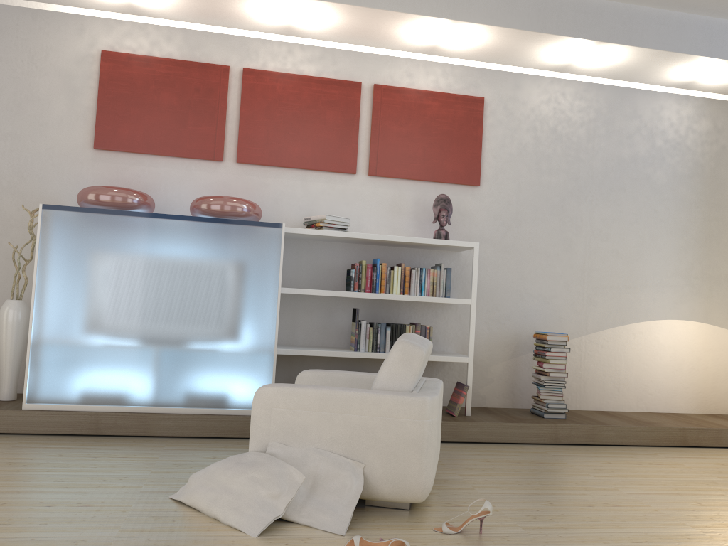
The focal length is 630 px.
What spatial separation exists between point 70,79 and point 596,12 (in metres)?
4.26

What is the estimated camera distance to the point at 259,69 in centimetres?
529

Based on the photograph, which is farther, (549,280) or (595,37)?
(549,280)

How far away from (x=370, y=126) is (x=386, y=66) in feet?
1.83

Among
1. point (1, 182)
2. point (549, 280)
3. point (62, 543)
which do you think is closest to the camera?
point (62, 543)

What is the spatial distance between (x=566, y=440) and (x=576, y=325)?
1219 mm

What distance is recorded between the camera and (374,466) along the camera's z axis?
3.04 metres

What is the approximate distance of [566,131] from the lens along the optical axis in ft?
19.0

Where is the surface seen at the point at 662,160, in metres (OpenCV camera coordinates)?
(2.82, -1.06, 5.96)

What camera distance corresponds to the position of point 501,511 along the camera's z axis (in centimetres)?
319

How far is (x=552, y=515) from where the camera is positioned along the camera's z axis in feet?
10.4

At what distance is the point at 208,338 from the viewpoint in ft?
14.7

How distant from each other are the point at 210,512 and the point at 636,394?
14.3ft

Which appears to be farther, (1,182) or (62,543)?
(1,182)

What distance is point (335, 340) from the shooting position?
5.32m

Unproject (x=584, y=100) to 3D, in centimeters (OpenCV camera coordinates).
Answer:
(204, -159, 583)

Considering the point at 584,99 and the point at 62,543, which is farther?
the point at 584,99

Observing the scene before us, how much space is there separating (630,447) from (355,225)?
9.36 feet

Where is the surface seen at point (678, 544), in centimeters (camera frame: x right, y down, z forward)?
(143, 123, 287)

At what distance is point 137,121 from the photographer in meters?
5.06

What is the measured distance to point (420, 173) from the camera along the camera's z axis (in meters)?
5.48

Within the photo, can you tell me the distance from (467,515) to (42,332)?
3.04 m

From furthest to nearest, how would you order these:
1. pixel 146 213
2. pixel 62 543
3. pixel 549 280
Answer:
pixel 549 280 > pixel 146 213 > pixel 62 543
